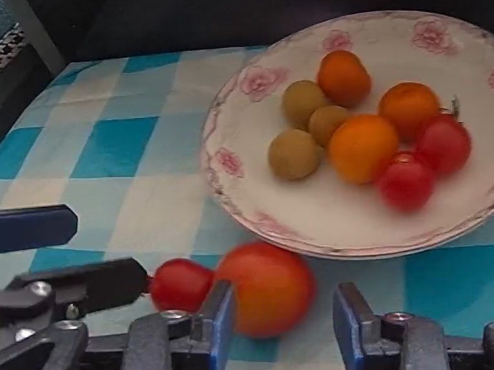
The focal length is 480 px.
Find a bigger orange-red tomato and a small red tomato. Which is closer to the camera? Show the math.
Bigger orange-red tomato: at (273, 281), depth ≈ 19.2 cm
Small red tomato: at (405, 183), depth ≈ 21.4 cm
Comparison: 19.2 < 21.4
Closer to the camera: bigger orange-red tomato
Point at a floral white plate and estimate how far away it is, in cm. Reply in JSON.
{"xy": [319, 215], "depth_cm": 24.2}
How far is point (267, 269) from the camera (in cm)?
19.4
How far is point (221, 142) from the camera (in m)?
0.269
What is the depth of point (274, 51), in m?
0.305
